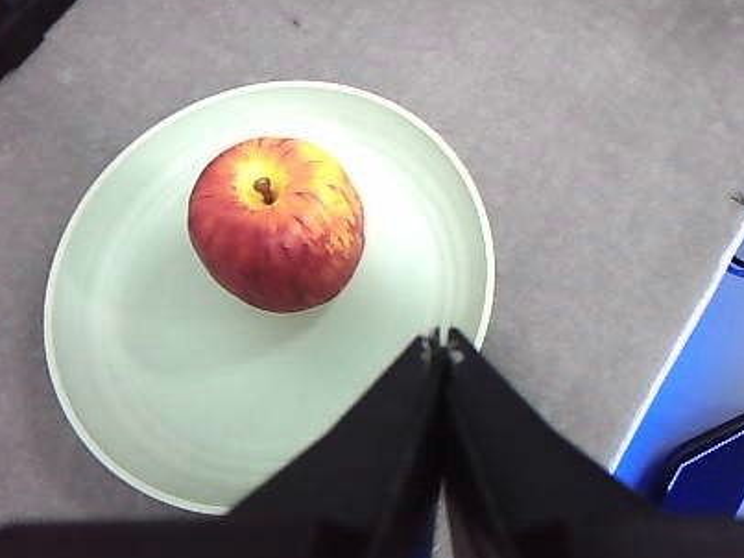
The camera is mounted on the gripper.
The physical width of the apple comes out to 6.9cm.
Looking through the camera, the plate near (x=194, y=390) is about 37.1cm away.
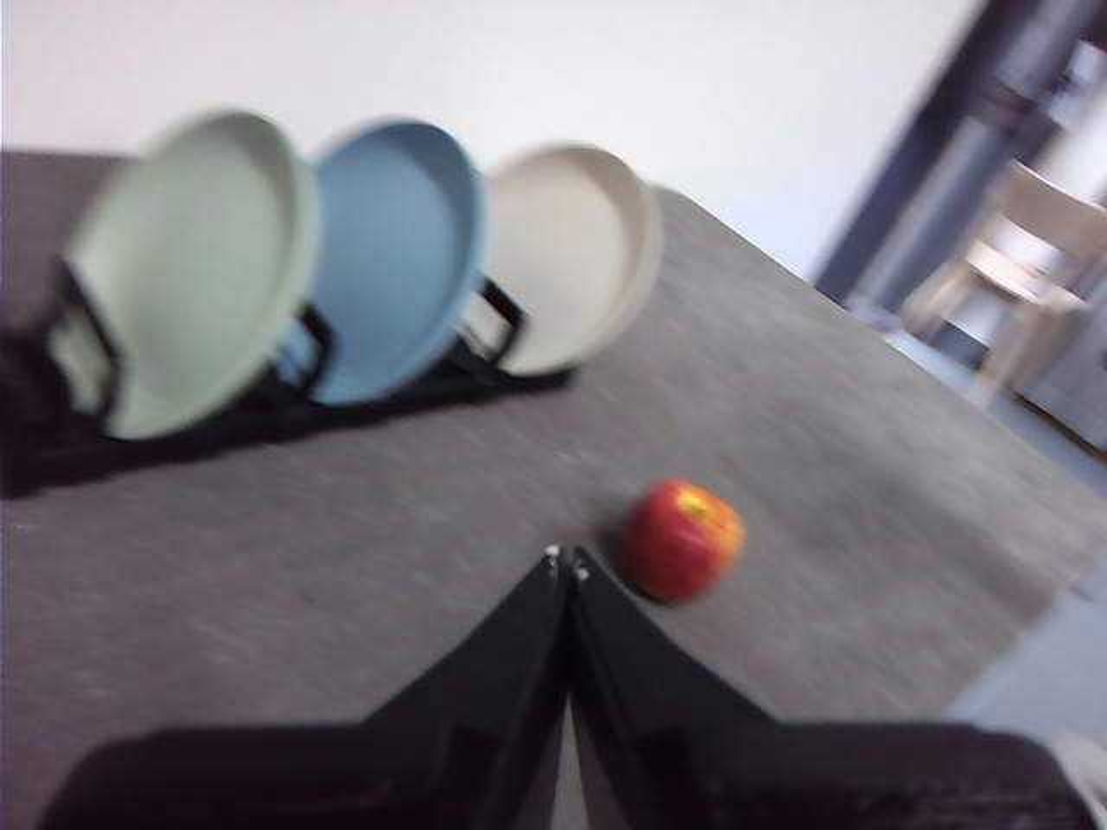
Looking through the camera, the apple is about 47.6cm away.
